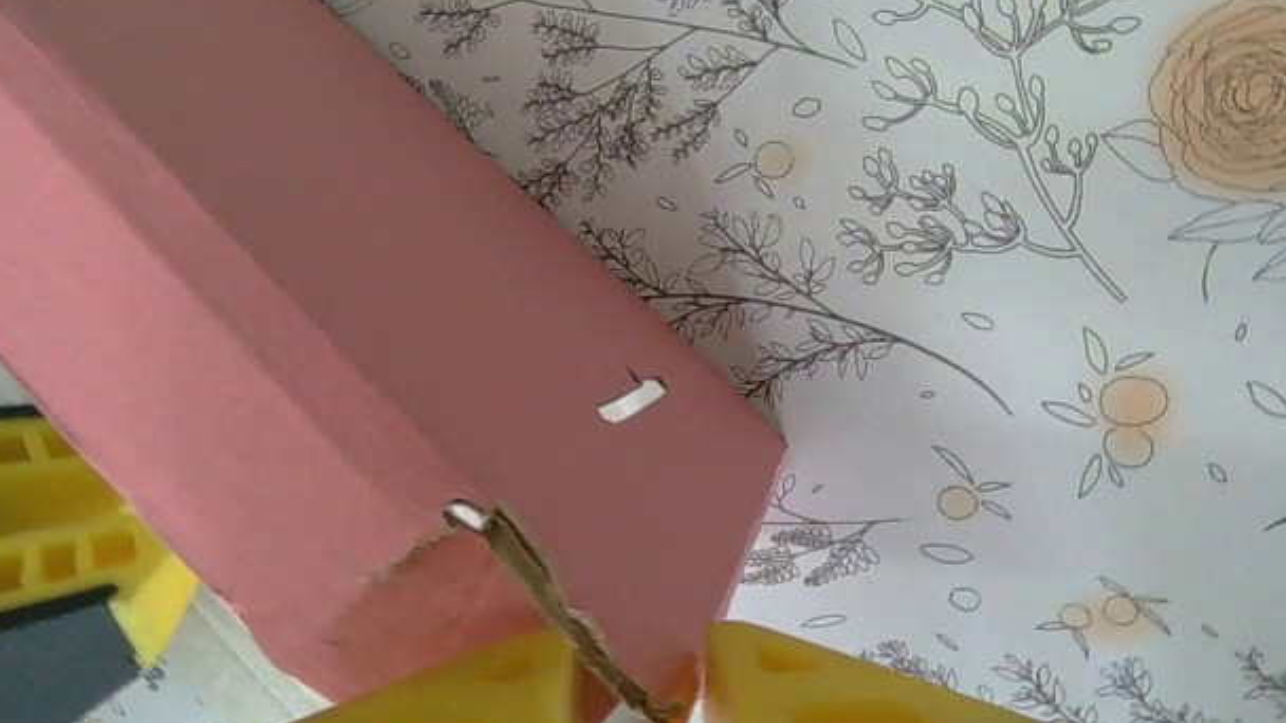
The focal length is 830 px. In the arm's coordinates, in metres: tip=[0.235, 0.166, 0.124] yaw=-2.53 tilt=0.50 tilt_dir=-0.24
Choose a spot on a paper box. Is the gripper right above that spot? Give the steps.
Paper box: pixel (276, 294)
Where the gripper would land: (642, 660)
Error right in the image ≈ -0.039 m
Error up in the image ≈ 0.042 m
Image right, in the arm's axes = (cos(yaw), sin(yaw)) = (cos(-2.53), sin(-2.53)) = (-0.819, -0.574)
Image up, in the arm's axes = (-sin(yaw), cos(yaw)) = (0.574, -0.819)
Move = error right × image right + error up × image up = -0.039 × (-0.819, -0.574) + 0.042 × (0.574, -0.819) = (0.056, -0.012) m
New position = tip + move = (0.235, 0.166) + (0.056, -0.012) = (0.291, 0.154) m
Length of the move = √(0.056² + (-0.012)²) = 0.057 m
Lined up (within 0.02 m)? 0.057 ≥ 0.02, so no
